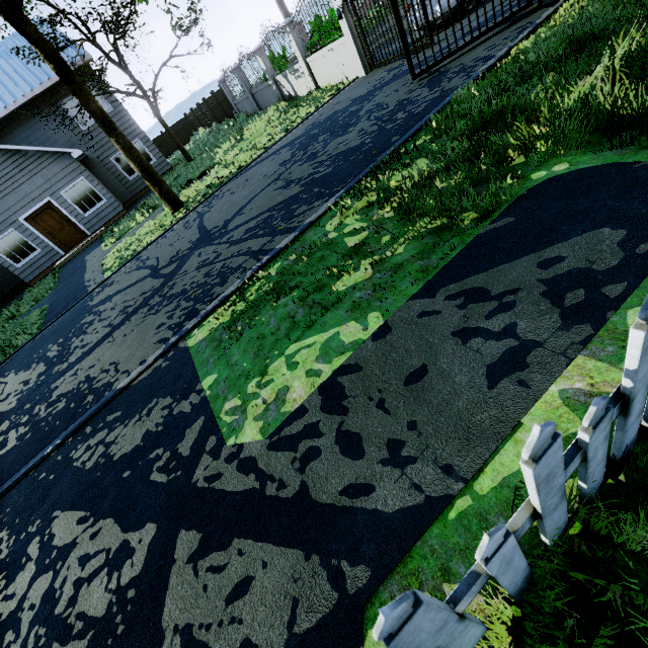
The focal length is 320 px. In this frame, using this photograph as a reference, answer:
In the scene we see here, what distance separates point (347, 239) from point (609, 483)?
3.39m

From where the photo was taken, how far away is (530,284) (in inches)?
91.0

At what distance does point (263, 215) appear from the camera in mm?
6598

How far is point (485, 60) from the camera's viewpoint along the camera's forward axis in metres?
6.27

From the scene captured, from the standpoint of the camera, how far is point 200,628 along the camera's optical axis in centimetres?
184

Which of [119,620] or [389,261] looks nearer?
[119,620]

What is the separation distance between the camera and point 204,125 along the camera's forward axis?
2853 cm

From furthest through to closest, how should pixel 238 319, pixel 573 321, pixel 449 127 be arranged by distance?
pixel 449 127 → pixel 238 319 → pixel 573 321

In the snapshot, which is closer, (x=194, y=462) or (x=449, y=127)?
(x=194, y=462)

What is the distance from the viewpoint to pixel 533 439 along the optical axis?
2.19ft

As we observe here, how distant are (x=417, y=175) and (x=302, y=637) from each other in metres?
4.49

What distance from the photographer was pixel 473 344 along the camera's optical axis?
7.17 ft

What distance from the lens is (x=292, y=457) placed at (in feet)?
7.51

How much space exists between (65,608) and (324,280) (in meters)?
3.48

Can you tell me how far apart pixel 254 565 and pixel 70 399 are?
16.3 feet

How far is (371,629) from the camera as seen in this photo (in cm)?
148

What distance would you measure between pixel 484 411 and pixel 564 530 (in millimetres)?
730

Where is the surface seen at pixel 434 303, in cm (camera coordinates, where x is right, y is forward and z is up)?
(89, 261, 17)

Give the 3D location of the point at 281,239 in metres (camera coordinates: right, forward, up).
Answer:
(-0.70, 5.37, 1.40)

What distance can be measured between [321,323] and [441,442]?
64.8 inches

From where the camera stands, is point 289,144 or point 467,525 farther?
point 289,144

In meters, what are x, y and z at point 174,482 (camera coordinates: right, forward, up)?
(-1.25, 2.71, -1.32)

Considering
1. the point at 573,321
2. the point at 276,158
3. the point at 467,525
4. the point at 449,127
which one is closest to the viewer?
the point at 467,525
